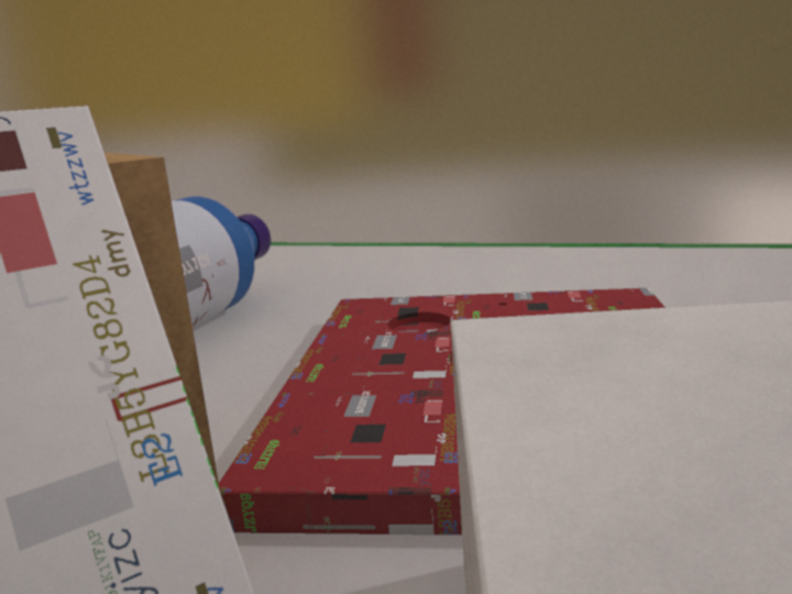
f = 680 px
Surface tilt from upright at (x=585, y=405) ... 90°
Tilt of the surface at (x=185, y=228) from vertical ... 45°
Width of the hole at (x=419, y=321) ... 3.0 cm
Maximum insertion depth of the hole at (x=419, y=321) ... 0.5 cm
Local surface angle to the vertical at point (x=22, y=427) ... 33°
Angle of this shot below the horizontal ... 16°
